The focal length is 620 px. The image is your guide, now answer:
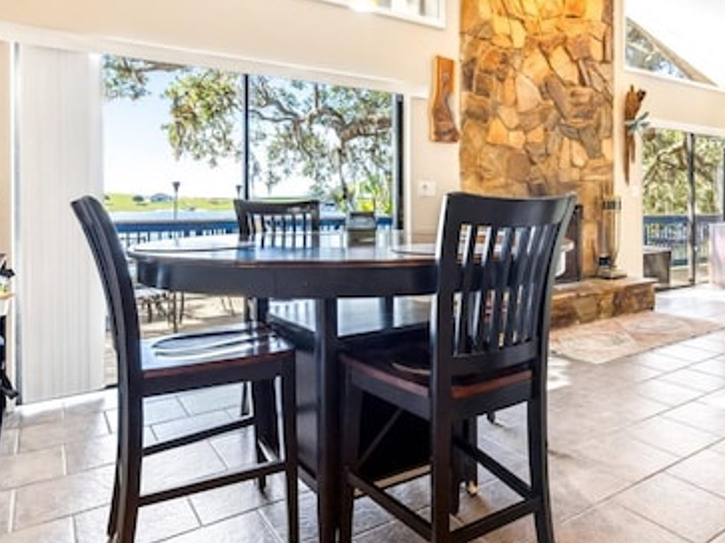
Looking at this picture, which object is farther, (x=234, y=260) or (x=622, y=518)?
(x=622, y=518)

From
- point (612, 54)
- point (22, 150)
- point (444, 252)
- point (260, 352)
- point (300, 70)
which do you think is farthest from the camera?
point (612, 54)

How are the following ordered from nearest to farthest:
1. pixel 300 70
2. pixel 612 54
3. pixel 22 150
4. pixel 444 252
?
pixel 444 252 < pixel 22 150 < pixel 300 70 < pixel 612 54

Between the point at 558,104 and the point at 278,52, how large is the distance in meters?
2.65

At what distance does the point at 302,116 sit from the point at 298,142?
0.62 ft

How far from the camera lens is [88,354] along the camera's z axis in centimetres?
357

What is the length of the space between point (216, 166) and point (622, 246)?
383 centimetres

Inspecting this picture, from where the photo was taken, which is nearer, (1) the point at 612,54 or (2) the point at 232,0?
(2) the point at 232,0

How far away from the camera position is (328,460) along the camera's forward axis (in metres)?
1.90

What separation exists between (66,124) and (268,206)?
1.27 m

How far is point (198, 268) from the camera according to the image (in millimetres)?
1648

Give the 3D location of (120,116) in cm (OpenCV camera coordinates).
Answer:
(-158, -104, 422)

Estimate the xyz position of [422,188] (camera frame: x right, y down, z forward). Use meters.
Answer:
(0.47, -0.64, 4.67)

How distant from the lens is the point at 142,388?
171 centimetres

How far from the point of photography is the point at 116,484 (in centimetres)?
200

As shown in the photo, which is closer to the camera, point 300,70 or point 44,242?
point 44,242

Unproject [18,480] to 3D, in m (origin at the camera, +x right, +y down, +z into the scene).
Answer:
(-1.24, 0.75, 2.52)

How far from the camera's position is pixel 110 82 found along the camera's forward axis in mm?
4143

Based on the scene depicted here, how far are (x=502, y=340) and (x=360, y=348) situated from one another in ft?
1.70

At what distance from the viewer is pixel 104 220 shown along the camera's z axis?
5.42ft

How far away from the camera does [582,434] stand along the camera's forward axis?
2681 millimetres

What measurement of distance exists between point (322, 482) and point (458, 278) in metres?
0.81

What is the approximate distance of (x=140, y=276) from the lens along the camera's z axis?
1.83 m
